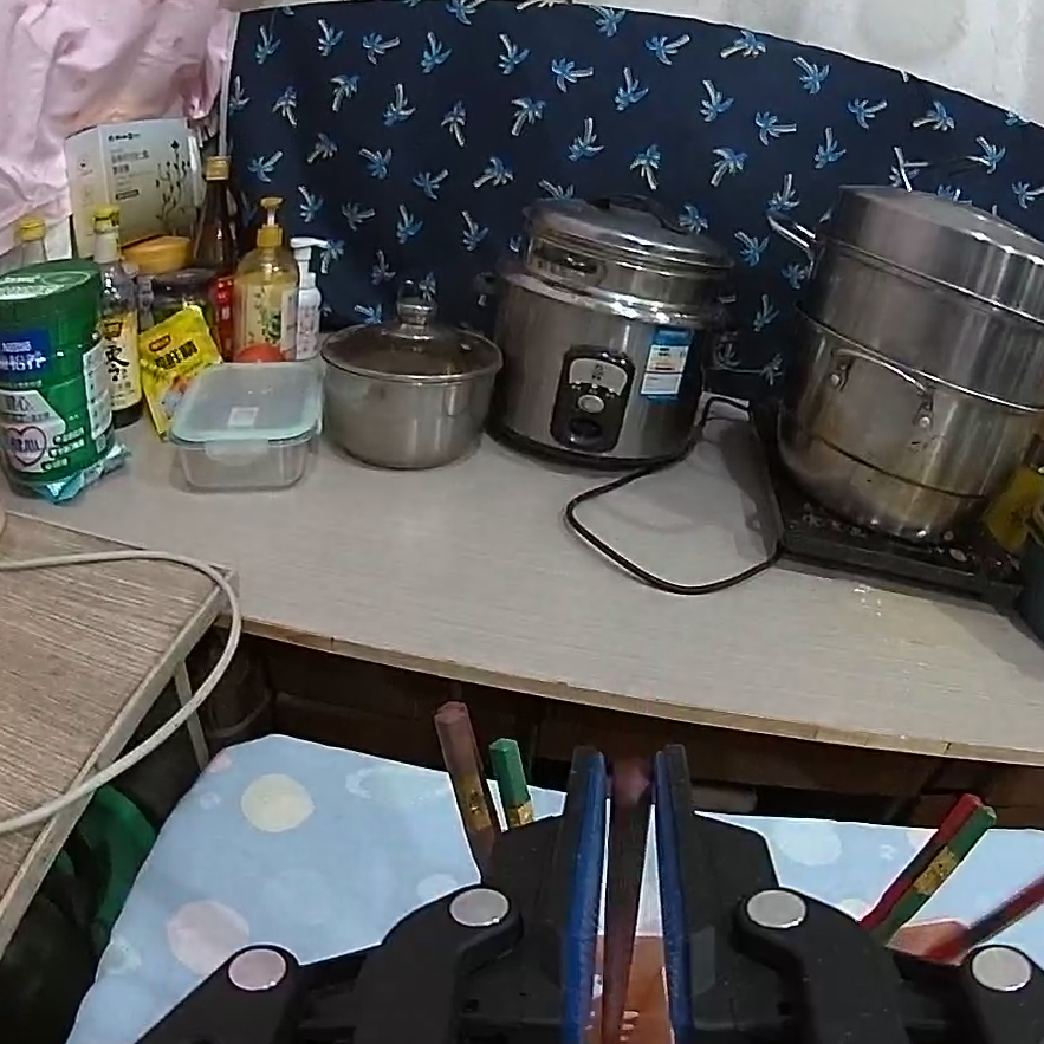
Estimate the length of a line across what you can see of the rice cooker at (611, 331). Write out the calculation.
Actual span ≈ 22.2 cm
Edge pixels: (498, 316), (711, 346)
Span in the image = sqrt((711 - 498)^2 + (346 - 316)^2) = 215 px
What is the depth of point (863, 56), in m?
0.804
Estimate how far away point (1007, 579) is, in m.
0.698
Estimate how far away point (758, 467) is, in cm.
87.9
